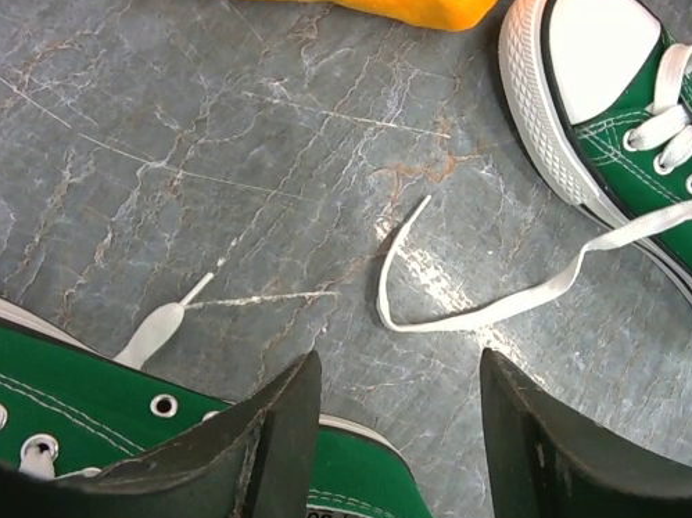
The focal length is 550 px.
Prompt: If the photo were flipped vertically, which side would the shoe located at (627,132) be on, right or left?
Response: Right

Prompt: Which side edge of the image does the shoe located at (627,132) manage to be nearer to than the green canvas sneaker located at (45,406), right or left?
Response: Right

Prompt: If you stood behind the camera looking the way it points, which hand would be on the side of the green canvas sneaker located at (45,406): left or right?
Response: Left

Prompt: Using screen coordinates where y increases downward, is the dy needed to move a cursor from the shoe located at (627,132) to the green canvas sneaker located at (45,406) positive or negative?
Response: Positive

